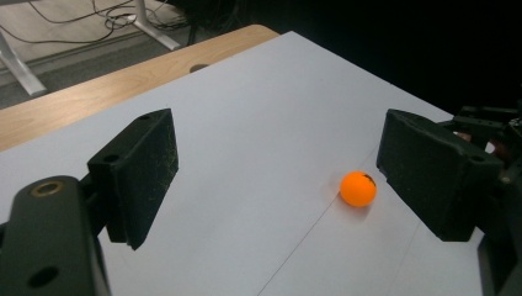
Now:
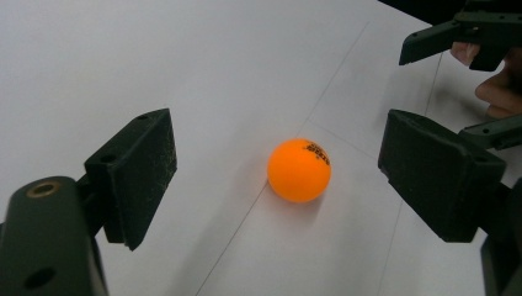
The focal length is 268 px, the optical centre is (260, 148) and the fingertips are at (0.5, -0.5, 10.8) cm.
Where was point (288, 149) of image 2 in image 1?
[353, 176]
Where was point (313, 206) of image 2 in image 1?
[365, 210]
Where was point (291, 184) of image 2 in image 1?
[354, 192]
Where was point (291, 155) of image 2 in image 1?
[354, 179]
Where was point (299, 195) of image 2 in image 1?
[358, 201]
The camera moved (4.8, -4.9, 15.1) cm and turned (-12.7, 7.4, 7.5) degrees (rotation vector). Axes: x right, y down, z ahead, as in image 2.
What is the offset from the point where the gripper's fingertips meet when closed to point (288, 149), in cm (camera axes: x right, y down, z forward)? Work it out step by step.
Same point in image 1: (353, 176)
Lens distortion: small
With the camera's turn undone = (353, 176) rotated by (12.7, -7.4, -7.5) degrees = (315, 107)
Parallax in y = 107 - 149 = -42 px
Pixels from centre = 107 - 148 = -41 px
Depth = (focal length * move down - pixels from centre * move ahead) / parallax = (268 * (-4.9) - (-41) * 15.1) / (-42) = (-1313.2 - (-619.1)) / (-42) = -694.1 / (-42) = 16.5 cm
Right of the camera = (x - centre x) * depth / focal length = (288 - 260) * 16.5 / 268 = 1.7 cm
Down from the camera = (y - centre y) * depth / focal length = (149 - 148) * 16.5 / 268 = 0.1 cm
Offset = (right, down, depth) - fingertips = (1.7, 0.1, 16.5) - (0.5, -0.5, 10.8) = (1.2, 0.6, 5.7) cm
Between the fingers? no
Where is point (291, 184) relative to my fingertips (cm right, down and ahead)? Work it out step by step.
Same point in image 1: (354, 192)
Lens distortion: small
With the camera's turn undone = (354, 192) rotated by (12.7, -7.4, -7.5) degrees = (317, 122)
Parallax in y = 122 - 184 = -62 px
Pixels from centre = 122 - 148 = -26 px
Depth = (focal length * move down - pixels from centre * move ahead) / parallax = (268 * (-4.9) - (-26) * 15.1) / (-62) = (-1313.2 - (-392.6)) / (-62) = -920.6 / (-62) = 14.8 cm
Right of the camera = (x - centre x) * depth / focal length = (291 - 260) * 14.8 / 268 = 1.7 cm
Down from the camera = (y - centre y) * depth / focal length = (184 - 148) * 14.8 / 268 = 2.0 cm
Offset = (right, down, depth) - fingertips = (1.7, 2.0, 14.8) - (0.5, -0.5, 10.8) = (1.2, 2.5, 4.0) cm
Between the fingers? no
